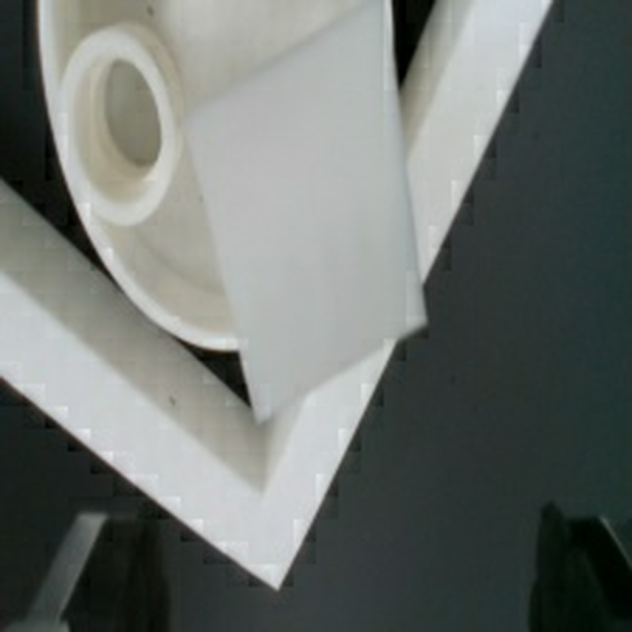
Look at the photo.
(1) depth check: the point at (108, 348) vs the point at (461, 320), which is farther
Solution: point at (461, 320)
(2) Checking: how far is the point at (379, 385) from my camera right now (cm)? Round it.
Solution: 20
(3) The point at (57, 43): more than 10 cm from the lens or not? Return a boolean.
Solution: true
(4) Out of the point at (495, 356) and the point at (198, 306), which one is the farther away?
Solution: point at (495, 356)
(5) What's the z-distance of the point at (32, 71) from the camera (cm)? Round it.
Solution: 15
